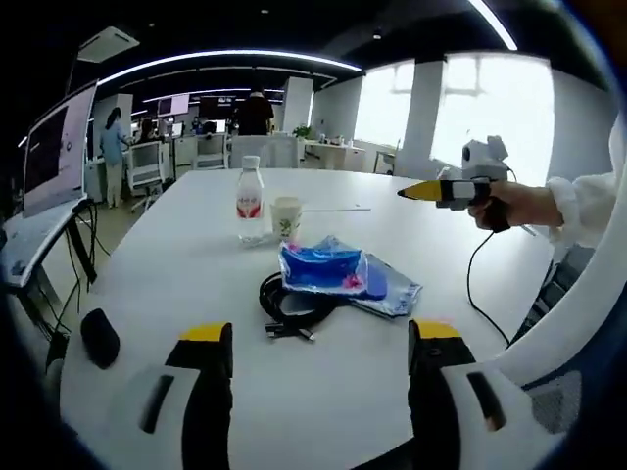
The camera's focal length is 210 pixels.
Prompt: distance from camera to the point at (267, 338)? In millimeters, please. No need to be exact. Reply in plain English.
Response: In camera coordinates, the point at (267, 338) has a depth of 230 mm.

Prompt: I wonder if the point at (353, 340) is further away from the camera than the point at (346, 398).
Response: Yes.

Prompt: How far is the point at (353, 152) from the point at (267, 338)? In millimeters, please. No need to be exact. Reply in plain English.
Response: The distance from the point at (353, 152) to the point at (267, 338) is 3605 mm.

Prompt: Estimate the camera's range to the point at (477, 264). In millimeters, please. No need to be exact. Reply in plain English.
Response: The distance between the lens and the point at (477, 264) is 441 mm.

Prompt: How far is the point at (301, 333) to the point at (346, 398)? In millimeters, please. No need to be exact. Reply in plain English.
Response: A straight line from the point at (301, 333) to the point at (346, 398) would be 100 mm long.

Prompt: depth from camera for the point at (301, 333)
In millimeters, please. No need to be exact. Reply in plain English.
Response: Along the camera's viewing axis, the point at (301, 333) is 236 mm out.

